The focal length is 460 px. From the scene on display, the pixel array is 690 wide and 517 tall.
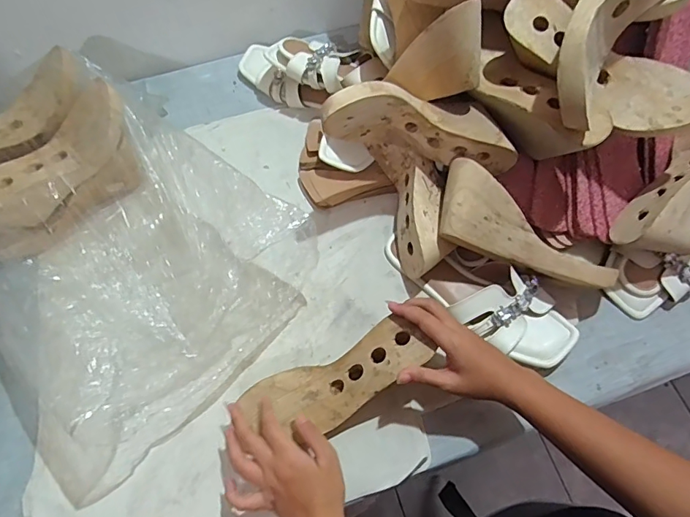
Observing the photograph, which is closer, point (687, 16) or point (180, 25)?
point (687, 16)

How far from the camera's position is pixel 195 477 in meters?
0.483

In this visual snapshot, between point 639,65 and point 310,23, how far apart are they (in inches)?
19.21

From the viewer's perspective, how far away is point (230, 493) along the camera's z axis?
17.17 inches

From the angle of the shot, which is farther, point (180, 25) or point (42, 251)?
point (180, 25)

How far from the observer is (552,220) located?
560 millimetres

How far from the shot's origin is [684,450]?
1.134m

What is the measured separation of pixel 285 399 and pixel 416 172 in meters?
0.301

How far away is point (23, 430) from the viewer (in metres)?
0.519

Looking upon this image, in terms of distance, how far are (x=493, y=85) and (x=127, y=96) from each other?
487 millimetres

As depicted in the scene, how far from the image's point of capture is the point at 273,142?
0.684 metres

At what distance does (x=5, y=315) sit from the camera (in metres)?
0.444

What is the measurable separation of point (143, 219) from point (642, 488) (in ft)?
1.973

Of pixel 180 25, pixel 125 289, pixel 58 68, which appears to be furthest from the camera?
pixel 180 25

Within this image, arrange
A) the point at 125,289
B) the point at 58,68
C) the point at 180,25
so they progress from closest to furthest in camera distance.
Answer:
the point at 125,289, the point at 58,68, the point at 180,25

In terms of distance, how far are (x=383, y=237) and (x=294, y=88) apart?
0.276 m

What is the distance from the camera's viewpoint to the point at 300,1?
28.28 inches

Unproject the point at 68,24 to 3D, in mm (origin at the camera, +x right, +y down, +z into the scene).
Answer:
(-389, -330, 660)

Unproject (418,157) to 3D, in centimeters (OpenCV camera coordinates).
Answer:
(9.0, -12.4, 55.6)

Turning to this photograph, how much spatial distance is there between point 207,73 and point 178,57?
5.0 centimetres

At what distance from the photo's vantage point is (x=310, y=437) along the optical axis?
1.461 ft

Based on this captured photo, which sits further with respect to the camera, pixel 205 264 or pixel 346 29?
pixel 346 29

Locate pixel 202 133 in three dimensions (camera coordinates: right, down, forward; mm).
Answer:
(-212, -188, 694)
